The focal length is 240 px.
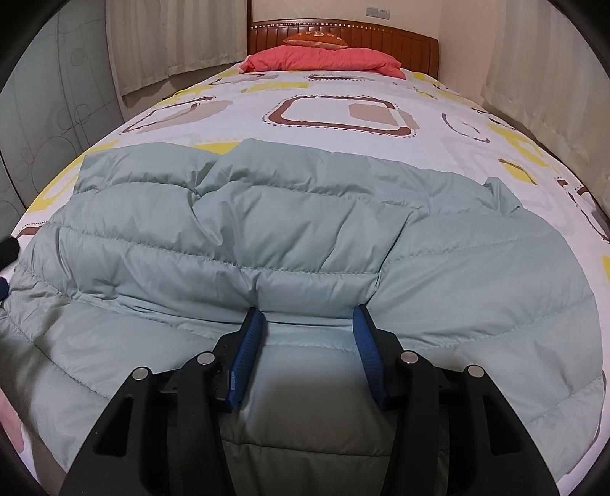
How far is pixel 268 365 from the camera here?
3.84 inches

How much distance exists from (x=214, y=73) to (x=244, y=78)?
38.49 inches

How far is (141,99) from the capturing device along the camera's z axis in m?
1.404

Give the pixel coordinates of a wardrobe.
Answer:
(57,114)

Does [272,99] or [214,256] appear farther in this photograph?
[272,99]

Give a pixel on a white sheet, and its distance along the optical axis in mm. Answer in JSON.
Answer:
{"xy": [343, 88], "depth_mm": 527}

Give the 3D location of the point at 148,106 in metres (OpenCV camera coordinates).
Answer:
(-1.517, -1.419, 1.480)

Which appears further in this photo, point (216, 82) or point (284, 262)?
point (216, 82)

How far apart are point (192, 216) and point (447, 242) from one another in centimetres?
15.1

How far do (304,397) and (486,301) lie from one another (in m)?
0.108

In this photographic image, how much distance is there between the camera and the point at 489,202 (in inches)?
6.23

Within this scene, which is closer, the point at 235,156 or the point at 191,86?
the point at 235,156

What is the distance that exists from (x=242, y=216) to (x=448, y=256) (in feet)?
0.394

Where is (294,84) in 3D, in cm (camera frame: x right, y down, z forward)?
(-4.3, -51.5, 56.4)

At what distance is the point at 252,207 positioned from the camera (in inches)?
4.58

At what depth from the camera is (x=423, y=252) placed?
12.6cm

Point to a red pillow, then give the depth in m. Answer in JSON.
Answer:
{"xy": [324, 57], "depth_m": 0.900}

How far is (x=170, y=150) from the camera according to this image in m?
0.142

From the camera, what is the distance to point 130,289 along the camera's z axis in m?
0.113

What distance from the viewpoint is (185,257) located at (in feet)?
0.355
